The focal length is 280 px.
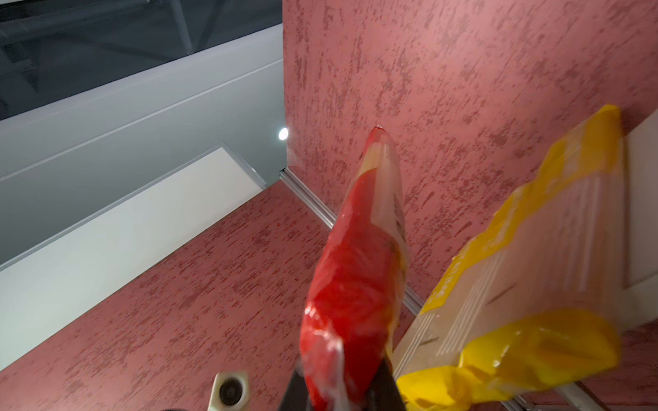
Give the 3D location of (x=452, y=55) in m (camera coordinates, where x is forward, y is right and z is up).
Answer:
(0.383, 0.179, 0.204)

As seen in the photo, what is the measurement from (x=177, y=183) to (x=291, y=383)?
1047 millimetres

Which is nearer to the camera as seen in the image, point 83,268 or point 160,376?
point 160,376

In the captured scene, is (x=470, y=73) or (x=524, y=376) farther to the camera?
(x=470, y=73)

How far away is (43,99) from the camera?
148.5 cm

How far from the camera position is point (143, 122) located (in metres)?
1.644

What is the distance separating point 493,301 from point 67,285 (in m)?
1.017

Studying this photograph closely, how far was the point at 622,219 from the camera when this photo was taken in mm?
153

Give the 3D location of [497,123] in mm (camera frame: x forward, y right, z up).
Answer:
(392, 248, 113)

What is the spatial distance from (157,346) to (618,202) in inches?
34.71

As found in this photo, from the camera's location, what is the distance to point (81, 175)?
158.0cm

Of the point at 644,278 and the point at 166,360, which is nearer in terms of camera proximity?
the point at 644,278

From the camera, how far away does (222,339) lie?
0.745m

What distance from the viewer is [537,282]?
14.0 cm

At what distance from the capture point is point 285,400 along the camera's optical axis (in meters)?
0.069

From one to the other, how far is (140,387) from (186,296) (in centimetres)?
20.0

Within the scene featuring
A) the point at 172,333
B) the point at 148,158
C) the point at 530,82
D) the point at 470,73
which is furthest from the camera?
the point at 148,158

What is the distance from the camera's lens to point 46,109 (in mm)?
1326

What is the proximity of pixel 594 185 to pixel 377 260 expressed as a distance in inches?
7.25

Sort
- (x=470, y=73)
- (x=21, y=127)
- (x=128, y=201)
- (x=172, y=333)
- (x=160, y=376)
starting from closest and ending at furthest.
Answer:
(x=470, y=73), (x=160, y=376), (x=172, y=333), (x=128, y=201), (x=21, y=127)

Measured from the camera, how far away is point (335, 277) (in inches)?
2.91

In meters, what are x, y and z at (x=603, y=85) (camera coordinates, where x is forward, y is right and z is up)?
(0.290, 0.305, 0.125)

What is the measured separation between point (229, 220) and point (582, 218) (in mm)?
894
